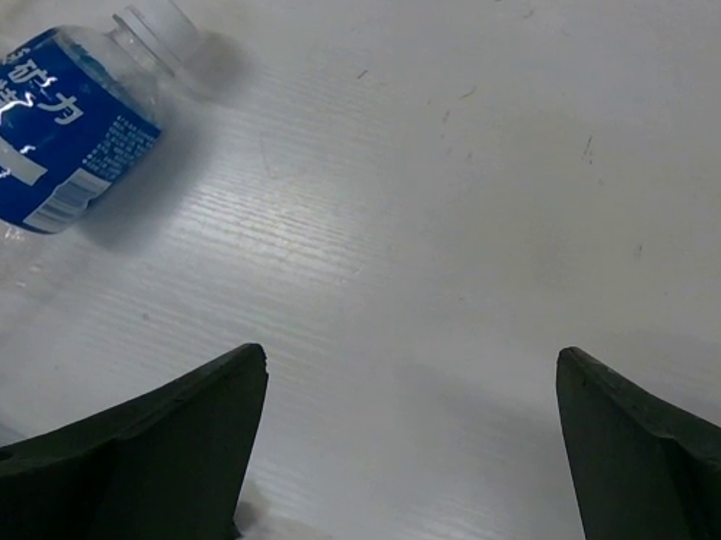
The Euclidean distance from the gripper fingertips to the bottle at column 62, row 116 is 18.1 cm.
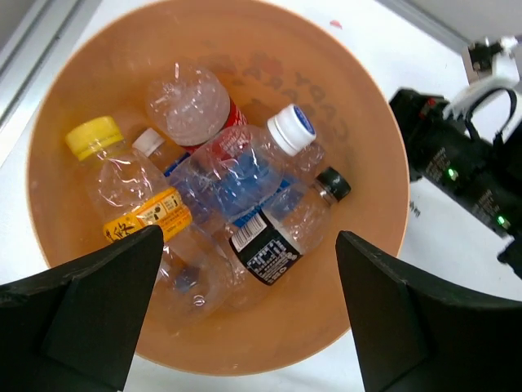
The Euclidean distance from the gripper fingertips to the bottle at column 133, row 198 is 8.7 cm.
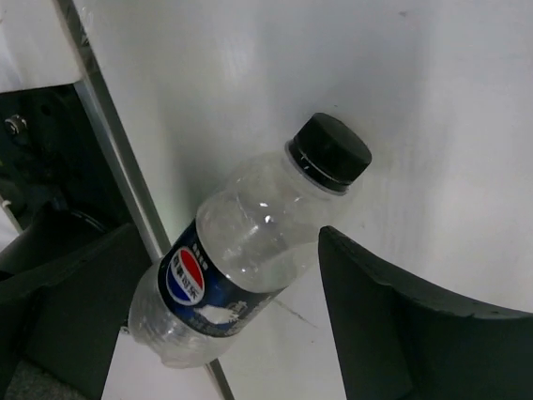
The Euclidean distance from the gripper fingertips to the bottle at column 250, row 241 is 1.0 cm.
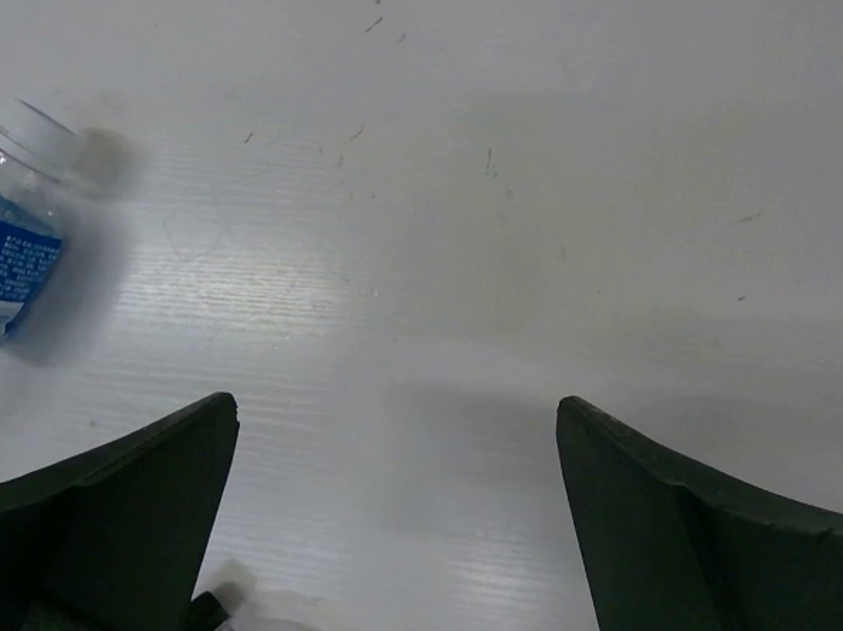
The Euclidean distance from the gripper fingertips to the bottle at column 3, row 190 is 20.4 cm.
